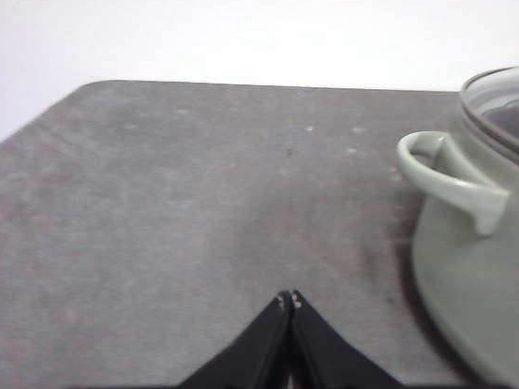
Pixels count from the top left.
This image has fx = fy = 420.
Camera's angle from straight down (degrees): 60 degrees
